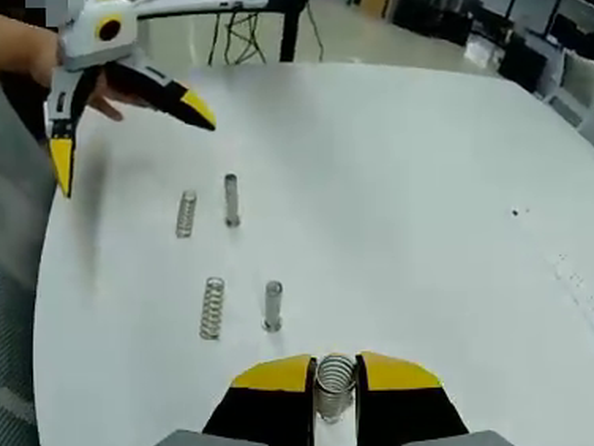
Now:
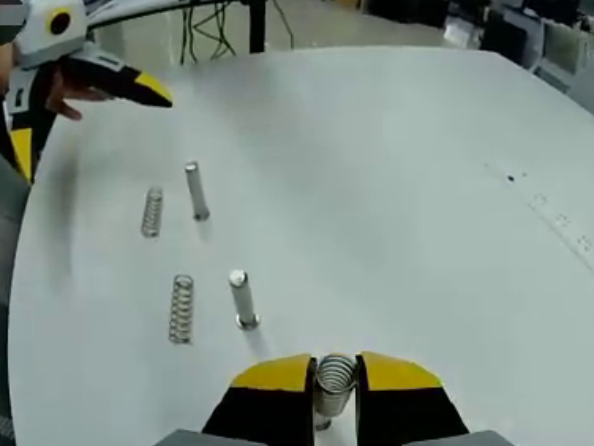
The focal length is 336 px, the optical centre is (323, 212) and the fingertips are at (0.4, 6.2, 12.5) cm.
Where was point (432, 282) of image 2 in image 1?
[437, 302]
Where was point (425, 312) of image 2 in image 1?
[429, 327]
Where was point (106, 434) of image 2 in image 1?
[131, 418]
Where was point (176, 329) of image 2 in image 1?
[206, 326]
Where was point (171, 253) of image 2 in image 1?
[203, 256]
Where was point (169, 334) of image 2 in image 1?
[200, 330]
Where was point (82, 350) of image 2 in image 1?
[112, 340]
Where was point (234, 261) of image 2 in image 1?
[263, 268]
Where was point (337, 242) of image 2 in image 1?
[356, 258]
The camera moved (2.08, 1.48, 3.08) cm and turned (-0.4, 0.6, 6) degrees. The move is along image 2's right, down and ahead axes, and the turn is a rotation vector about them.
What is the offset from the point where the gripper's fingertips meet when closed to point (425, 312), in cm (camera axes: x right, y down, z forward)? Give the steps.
In image 1: (429, 327)
Lens distortion: too large to triangulate
Depth ≈ 24.9 cm
Right of the camera ≈ 8.1 cm
Down from the camera ≈ 7.9 cm
From the fingertips = (right, down, depth) - fingertips = (8.1, 7.9, 24.9) - (0.4, 6.2, 12.5) = (7.7, 1.7, 12.4) cm
Would the fingertips close on that exact spot? no
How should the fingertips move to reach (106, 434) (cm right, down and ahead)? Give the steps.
In image 1: (131, 418)
Lens distortion: too large to triangulate
Depth ≈ 15.0 cm
Right of the camera ≈ -14.3 cm
Down from the camera ≈ 14.6 cm
From the fingertips = (right, down, depth) - fingertips = (-14.3, 14.6, 15.0) - (0.4, 6.2, 12.5) = (-14.7, 8.4, 2.5) cm
Would the fingertips close on that exact spot? no
